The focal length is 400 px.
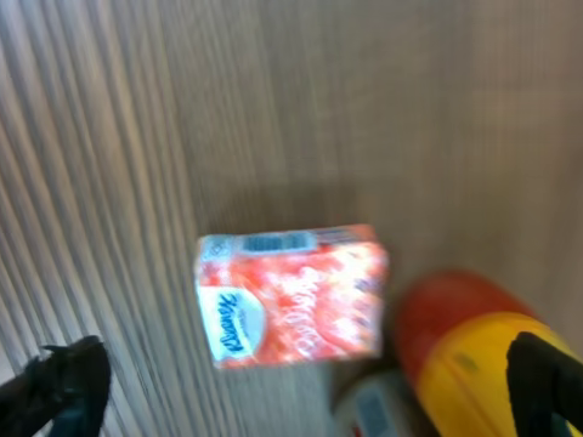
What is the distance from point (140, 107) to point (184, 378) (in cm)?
13.0

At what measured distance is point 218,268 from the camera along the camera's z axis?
14.6cm

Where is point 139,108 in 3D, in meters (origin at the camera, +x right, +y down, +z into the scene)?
(-0.059, -0.043, 0.157)

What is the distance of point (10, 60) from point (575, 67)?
0.227 m

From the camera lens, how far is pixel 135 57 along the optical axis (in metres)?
0.151

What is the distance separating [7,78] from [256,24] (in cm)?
9.3

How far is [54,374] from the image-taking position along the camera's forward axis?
0.266ft

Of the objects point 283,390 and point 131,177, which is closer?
point 131,177

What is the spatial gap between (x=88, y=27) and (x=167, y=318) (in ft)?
0.406

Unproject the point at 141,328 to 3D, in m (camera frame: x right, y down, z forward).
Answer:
(-0.069, 0.051, 0.188)

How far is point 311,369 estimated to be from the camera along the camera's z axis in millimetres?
204

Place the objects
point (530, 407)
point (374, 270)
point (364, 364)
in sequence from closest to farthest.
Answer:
point (530, 407) → point (374, 270) → point (364, 364)

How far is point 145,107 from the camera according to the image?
15.7 centimetres

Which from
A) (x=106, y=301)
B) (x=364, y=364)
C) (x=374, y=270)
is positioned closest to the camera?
(x=374, y=270)

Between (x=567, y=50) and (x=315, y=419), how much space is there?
21.9cm

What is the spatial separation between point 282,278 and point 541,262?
0.142 m

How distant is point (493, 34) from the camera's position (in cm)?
15.8

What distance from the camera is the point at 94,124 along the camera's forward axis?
0.157 m

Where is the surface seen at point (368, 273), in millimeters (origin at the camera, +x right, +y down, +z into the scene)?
(30, 22, 152)

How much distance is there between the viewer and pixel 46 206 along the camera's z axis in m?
0.166

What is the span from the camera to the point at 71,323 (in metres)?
0.184

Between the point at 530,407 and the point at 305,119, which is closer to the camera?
the point at 530,407

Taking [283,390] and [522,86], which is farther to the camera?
[283,390]
